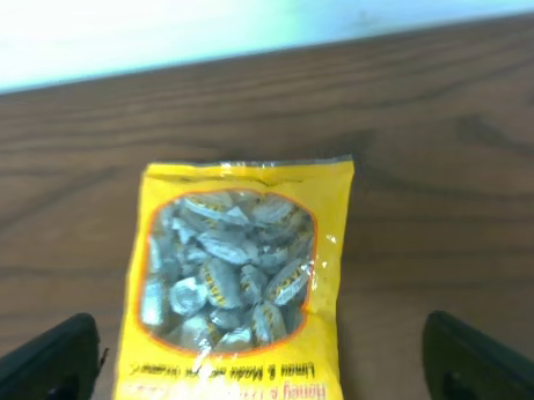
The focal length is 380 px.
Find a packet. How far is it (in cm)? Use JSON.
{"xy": [228, 345], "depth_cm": 15.9}
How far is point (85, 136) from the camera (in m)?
0.227
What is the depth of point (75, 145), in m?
0.226
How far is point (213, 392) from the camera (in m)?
0.151
